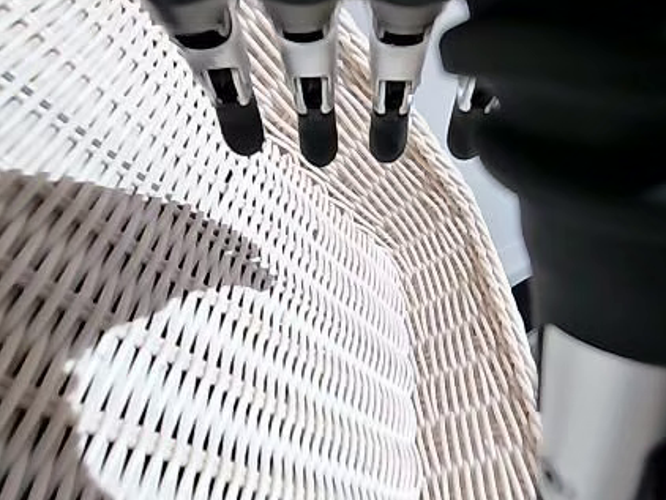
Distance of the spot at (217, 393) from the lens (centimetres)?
~15.8 centimetres
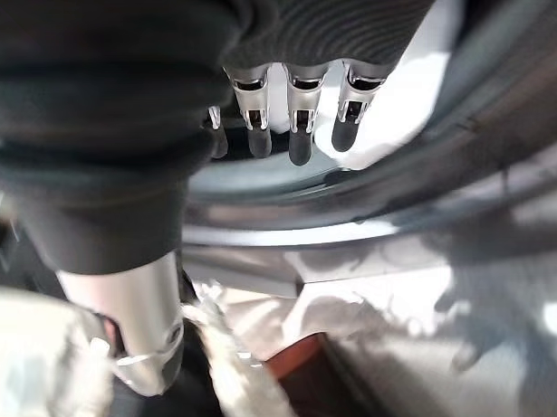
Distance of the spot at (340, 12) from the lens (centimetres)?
~6.8 centimetres
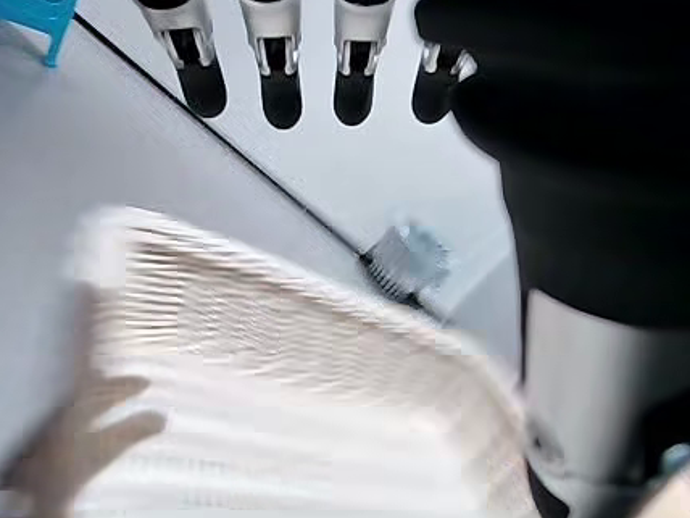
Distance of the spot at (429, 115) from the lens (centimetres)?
~17.8 centimetres
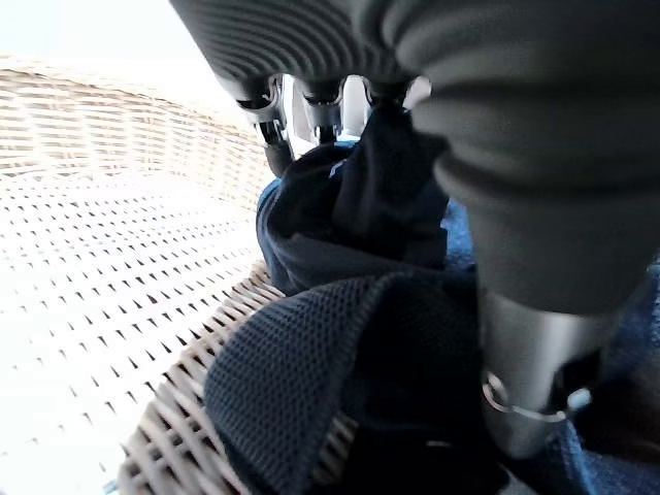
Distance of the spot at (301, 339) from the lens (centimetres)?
~7.9 centimetres
